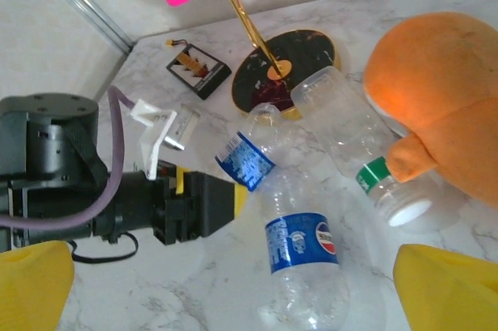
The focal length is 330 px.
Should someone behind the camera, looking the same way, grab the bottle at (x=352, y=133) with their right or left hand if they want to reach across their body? left
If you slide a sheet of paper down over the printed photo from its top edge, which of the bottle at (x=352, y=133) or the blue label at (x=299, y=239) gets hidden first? the bottle
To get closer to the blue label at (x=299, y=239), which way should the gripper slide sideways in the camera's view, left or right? right
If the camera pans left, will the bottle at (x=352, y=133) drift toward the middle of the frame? no
